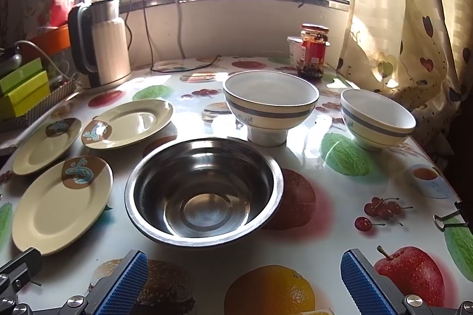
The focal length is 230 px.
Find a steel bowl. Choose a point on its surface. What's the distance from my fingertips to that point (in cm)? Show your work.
Where the fingertips would meet: pixel (245, 247), depth ~ 12.9 cm
Steel bowl: pixel (204, 188), depth ~ 22.3 cm
Ahead = object depth - fingertip depth = 22.3 - 12.9 = 9.4 cm
Right of the fingertips ~ -3.9 cm
Down from the fingertips ~ -3.2 cm
Straight-line distance = sqrt(ahead**2 + right**2 + down**2) = sqrt(9.4**2 + (-3.9)**2 + (-3.2)**2) = 10.7 cm
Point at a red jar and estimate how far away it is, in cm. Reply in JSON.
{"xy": [313, 51], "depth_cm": 45.3}
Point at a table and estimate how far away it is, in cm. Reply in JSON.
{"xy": [318, 241], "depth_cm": 18.6}
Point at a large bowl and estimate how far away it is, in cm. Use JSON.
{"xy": [269, 105], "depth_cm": 21.6}
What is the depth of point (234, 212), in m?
0.207
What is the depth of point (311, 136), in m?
0.306
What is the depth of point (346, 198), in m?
0.223
